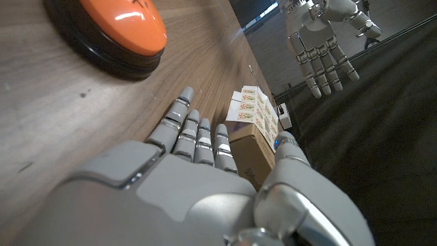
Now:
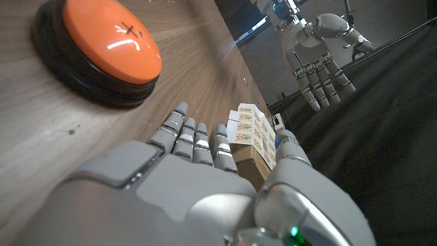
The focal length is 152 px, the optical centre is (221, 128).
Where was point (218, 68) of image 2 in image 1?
[223, 52]
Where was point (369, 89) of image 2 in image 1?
[379, 79]
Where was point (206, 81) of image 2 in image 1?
[211, 64]
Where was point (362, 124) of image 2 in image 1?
[370, 115]
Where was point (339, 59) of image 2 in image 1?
[351, 48]
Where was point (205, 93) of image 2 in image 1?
[210, 76]
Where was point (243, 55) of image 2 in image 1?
[250, 43]
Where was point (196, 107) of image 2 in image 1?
[200, 87]
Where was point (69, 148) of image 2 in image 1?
[81, 109]
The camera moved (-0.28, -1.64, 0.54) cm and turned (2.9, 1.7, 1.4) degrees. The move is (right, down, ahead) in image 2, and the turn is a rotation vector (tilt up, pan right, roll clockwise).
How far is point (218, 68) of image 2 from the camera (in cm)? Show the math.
Same point in image 1: (223, 52)
Lens distortion: small, but non-square pixels can throw off triangulation
Estimated depth ≈ 40.7 cm
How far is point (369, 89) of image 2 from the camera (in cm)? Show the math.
Same point in image 1: (379, 79)
Lens distortion: small
Without the rotation = (379, 79) rotated by (-2.9, -1.7, -1.4) degrees = (367, 85)
Disparity in y = 85 - 89 = -4 px, too small to triangulate
Estimated depth ≈ 68.4 cm
